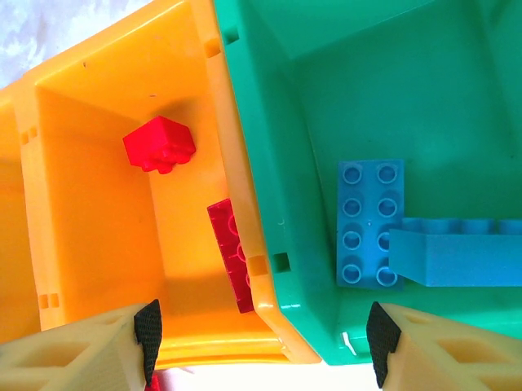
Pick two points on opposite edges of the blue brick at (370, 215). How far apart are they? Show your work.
True size ~ 6.2 cm
Edge pixels: (369, 288), (371, 160)
Size in the image = sqrt((371 - 369)**2 + (288 - 160)**2) = 128 px
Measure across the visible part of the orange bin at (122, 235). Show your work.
True size ~ 17.7 cm
Edge pixels: (88, 40), (186, 364)
Size in the image = sqrt((186 - 88)**2 + (364 - 40)**2) = 338 px
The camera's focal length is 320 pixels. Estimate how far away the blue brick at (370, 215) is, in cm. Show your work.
Distance = focal length * true size / size in the image = 320 * 6.2 / 128 = 15.5 cm
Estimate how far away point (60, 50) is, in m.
0.280
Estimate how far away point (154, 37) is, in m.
0.156
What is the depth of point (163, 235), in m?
0.227
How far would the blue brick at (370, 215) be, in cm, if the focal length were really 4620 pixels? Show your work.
Distance = focal length * true size / size in the image = 4620 * 6.2 / 128 = 223.8 cm
